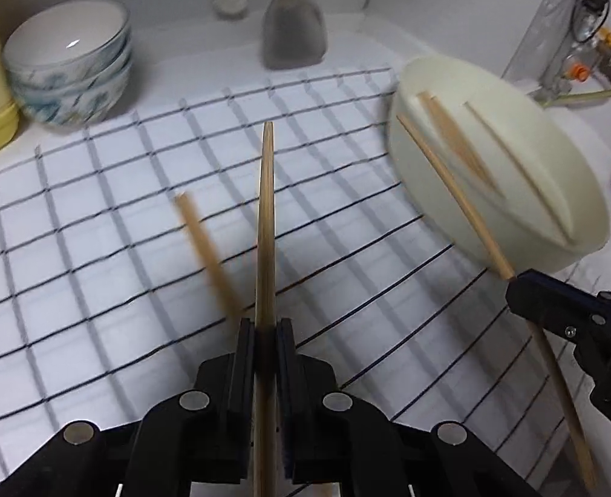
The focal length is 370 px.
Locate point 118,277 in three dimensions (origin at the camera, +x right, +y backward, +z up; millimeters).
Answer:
(-125, -227, -21)

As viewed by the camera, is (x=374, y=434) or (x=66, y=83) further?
(x=66, y=83)

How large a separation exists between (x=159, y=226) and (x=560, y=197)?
0.470 meters

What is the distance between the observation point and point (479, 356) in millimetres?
267

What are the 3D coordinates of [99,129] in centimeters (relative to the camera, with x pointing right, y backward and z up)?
(-17.8, -27.6, 10.4)

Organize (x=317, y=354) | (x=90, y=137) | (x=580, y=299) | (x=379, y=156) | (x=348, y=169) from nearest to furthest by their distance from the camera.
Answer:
(x=580, y=299) → (x=317, y=354) → (x=90, y=137) → (x=348, y=169) → (x=379, y=156)

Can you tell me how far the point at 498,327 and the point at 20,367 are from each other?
362 millimetres

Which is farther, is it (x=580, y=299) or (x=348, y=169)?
(x=348, y=169)

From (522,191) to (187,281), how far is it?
1.209 feet

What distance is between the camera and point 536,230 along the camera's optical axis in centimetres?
24.7

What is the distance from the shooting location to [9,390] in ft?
0.534

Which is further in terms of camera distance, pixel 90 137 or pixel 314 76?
pixel 314 76

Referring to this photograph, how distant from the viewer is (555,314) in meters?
0.134

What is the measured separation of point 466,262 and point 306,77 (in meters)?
0.259

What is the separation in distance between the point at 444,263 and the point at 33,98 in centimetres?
37.7

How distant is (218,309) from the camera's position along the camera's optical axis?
0.235 meters

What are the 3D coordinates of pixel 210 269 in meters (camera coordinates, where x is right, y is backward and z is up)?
(-0.065, -0.249, -0.015)

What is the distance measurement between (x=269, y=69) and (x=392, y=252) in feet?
0.904

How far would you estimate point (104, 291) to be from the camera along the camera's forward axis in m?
0.219

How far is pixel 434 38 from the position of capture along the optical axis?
487mm

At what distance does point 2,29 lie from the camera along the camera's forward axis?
21.8 cm

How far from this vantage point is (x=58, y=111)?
0.241 meters

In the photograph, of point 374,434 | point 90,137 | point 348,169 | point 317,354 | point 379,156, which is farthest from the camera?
point 379,156
